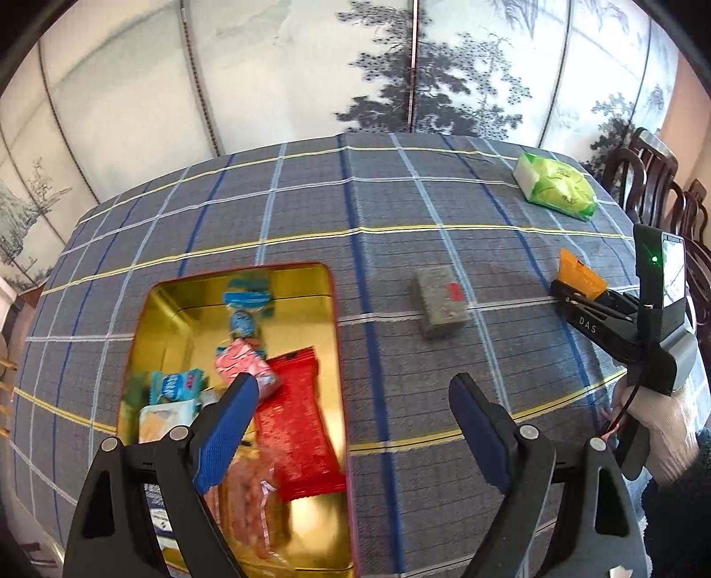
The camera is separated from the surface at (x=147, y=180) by 57.1cm.
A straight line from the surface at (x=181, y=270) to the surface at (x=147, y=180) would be 58.6cm long.
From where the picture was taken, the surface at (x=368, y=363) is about 21.6cm away.
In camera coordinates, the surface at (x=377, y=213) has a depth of 31.7cm.
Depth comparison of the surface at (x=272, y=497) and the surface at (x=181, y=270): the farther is the surface at (x=181, y=270).
